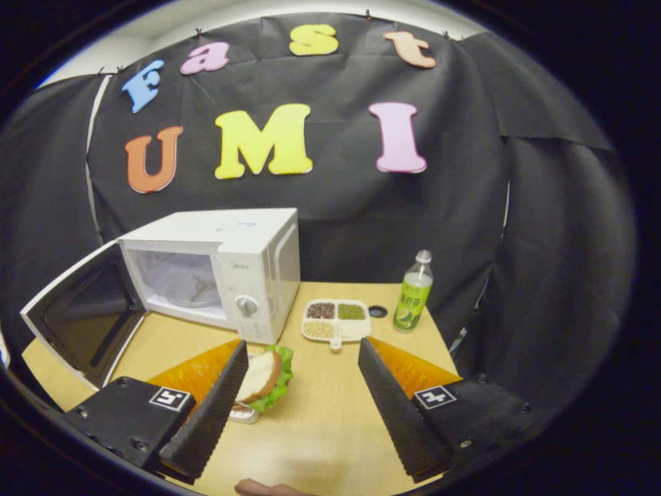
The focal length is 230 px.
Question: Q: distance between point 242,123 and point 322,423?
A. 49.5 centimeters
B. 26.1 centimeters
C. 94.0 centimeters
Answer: C

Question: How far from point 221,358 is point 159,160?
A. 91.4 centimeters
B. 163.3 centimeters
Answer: A

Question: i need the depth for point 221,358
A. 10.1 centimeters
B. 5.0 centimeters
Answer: A

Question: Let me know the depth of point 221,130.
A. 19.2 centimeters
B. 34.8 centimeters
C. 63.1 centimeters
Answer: C

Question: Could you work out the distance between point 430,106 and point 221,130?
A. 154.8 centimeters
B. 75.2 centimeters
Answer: B

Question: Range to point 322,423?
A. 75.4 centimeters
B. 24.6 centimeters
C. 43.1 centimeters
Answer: B

